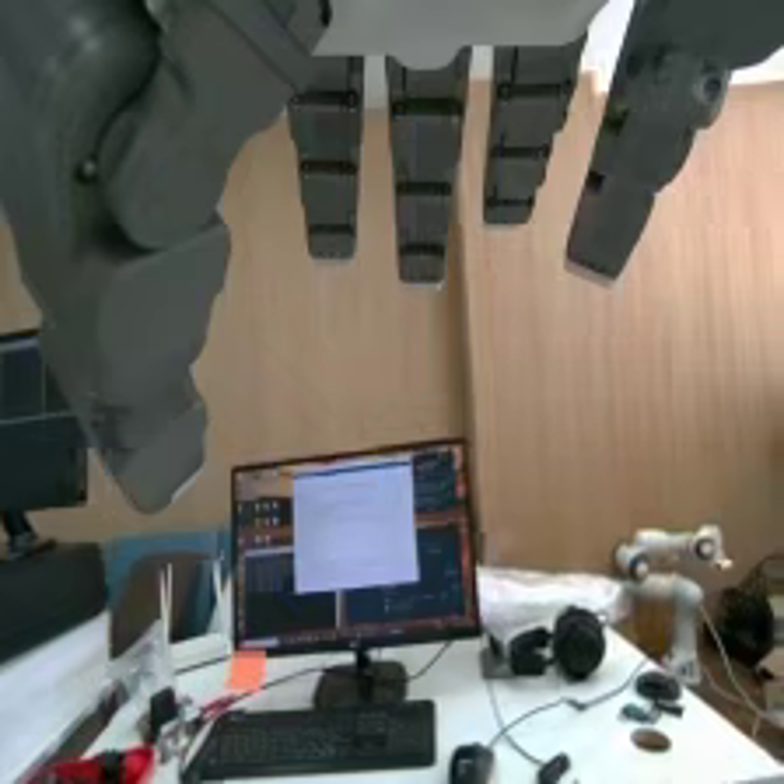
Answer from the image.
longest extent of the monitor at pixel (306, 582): 52.8cm.
